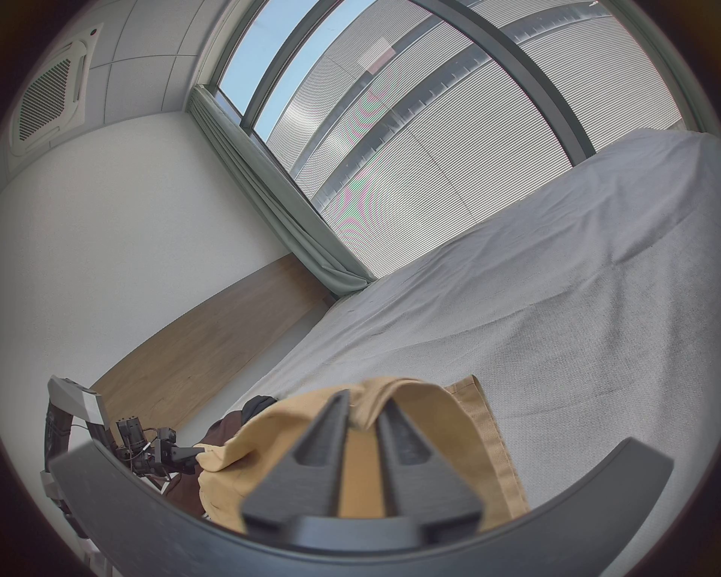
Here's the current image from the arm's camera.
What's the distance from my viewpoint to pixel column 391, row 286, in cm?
Roughly 80.7 cm from the viewpoint.

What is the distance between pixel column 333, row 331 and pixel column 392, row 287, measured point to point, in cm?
Best guess: 29.6 cm.

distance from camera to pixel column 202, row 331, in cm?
Looks like 76.9 cm.

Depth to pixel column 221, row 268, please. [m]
Close to 0.979 m.

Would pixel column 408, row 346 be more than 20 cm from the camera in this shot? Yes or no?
Yes.

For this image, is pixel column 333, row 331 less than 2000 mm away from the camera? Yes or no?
Yes.

